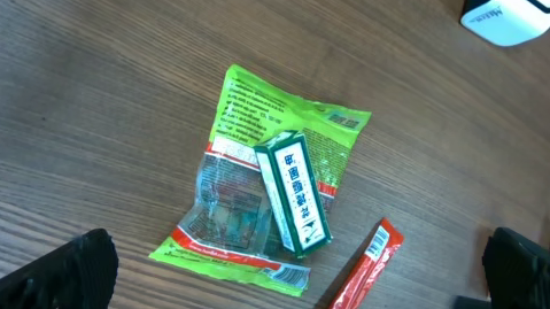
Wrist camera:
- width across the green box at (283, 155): 0.038 m.
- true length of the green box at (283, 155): 0.097 m.
